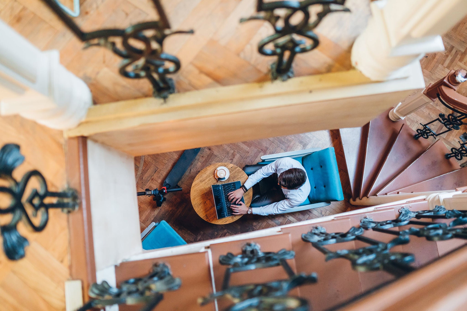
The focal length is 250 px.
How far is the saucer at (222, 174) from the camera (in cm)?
282.2
